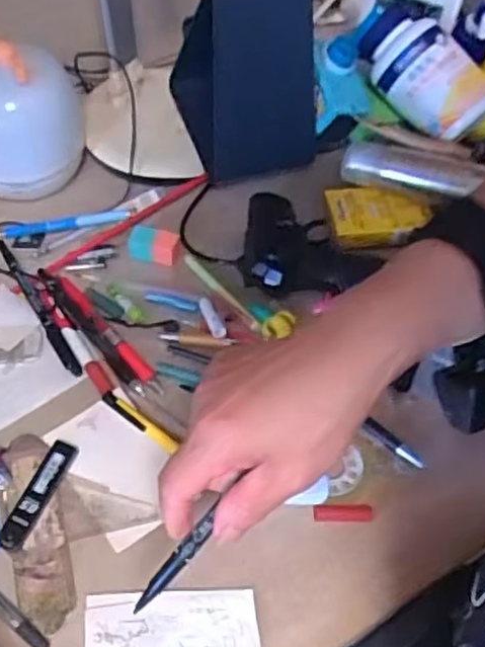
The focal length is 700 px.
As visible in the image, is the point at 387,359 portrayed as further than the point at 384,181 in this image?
No

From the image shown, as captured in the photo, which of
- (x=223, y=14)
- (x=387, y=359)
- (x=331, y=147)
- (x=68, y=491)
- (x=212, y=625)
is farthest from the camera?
(x=331, y=147)

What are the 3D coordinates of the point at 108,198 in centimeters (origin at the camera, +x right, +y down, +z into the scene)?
(-12.9, -11.7, 67.2)

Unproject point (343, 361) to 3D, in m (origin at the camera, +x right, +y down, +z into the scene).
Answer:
(0.044, 0.018, 0.319)

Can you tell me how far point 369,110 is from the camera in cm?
66.1

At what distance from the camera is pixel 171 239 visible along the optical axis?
1.964ft

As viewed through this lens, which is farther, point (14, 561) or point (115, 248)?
point (115, 248)

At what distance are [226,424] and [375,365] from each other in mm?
71

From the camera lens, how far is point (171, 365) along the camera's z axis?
1.765ft

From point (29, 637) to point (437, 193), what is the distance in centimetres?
47.0

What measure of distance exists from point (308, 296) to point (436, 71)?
0.21 m

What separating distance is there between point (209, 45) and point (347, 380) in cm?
42.4

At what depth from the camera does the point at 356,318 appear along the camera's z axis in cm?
32.5

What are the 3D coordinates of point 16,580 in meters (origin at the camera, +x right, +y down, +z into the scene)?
(-0.148, 0.169, 0.429)

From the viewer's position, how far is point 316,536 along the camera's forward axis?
471 mm

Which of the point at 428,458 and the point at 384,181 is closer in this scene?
the point at 428,458

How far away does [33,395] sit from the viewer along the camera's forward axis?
1.693 feet

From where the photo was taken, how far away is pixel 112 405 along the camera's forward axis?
0.49 m

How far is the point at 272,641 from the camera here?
1.382ft

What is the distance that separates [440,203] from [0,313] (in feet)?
1.23

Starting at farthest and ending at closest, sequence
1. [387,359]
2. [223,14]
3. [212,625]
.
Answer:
1. [223,14]
2. [212,625]
3. [387,359]

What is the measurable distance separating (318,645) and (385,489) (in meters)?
0.12

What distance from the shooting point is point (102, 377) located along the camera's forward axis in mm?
524
